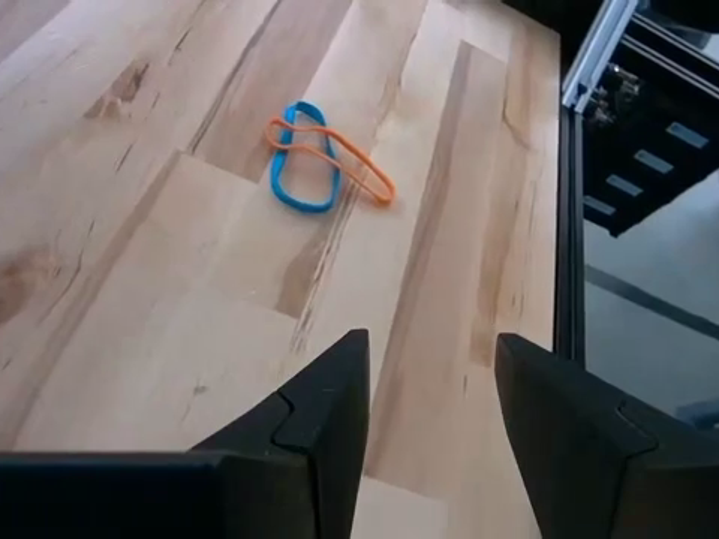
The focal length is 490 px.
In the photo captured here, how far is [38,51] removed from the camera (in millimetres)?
251

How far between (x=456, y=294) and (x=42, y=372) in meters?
0.189

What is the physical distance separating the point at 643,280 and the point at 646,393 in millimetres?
414

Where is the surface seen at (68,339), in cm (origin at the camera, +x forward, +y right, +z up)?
(19.3, -11.3, -2.7)

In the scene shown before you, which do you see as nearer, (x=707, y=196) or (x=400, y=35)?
(x=400, y=35)

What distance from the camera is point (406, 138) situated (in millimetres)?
309

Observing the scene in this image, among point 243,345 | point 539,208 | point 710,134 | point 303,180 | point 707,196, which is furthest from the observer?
point 707,196

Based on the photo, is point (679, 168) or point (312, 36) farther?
point (679, 168)

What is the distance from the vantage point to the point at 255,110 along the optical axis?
0.279m

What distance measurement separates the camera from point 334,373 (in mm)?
82

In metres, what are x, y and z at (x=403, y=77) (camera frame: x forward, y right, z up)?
(0.337, 0.031, 0.134)

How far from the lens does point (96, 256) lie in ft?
0.695

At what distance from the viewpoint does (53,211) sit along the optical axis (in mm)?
215

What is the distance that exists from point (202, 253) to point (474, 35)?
29.9cm

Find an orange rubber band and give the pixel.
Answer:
(352,151)

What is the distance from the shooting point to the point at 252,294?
226mm

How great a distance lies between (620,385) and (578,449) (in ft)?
4.943

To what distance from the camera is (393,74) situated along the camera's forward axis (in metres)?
0.335
